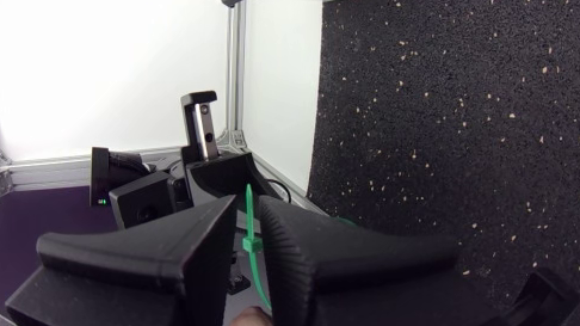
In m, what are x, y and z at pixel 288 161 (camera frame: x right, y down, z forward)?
(-0.004, -0.002, 0.587)

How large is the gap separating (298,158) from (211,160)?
379 mm

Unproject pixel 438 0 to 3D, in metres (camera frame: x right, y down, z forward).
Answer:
(0.176, -0.172, 0.232)

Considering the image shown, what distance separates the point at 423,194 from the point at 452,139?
0.079 metres

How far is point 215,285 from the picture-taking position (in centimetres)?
6.6

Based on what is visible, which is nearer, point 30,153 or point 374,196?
point 374,196

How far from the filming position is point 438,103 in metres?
0.271

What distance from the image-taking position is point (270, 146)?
0.650 m

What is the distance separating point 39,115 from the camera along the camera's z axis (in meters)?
0.490

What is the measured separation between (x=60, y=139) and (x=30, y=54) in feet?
0.844

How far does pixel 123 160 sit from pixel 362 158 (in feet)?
1.024

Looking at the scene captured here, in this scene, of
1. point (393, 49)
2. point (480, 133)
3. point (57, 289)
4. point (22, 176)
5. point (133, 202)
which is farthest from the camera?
point (22, 176)

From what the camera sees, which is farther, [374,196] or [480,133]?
[374,196]

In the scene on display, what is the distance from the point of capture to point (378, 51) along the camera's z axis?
32.7 cm

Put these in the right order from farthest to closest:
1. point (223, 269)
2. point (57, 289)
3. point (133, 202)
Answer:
point (133, 202) > point (223, 269) > point (57, 289)

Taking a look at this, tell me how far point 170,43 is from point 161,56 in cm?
4.3

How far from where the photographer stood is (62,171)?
1.786 ft

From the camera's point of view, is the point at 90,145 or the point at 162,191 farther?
the point at 90,145

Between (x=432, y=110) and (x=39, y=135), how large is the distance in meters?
0.878

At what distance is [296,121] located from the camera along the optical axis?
0.538m

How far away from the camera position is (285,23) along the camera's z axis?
0.511m

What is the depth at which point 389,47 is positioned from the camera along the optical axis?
1.021 feet

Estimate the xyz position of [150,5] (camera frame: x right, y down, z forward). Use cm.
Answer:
(-35.6, -40.9, 55.3)
